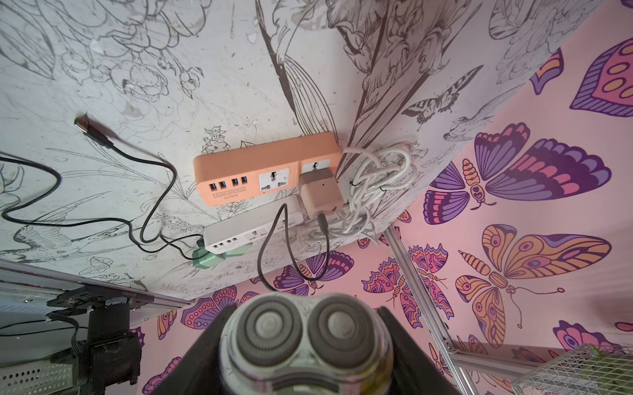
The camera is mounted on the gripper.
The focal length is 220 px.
- How wide is the pink adapter where the fingers would close on it?
a. 0.044 meters b. 0.031 meters
- a
- As seen in the photo, which lies farther from the camera: the orange power strip at pixel (260, 170) or the white power strip at pixel (253, 235)?
a. the orange power strip b. the white power strip
- b
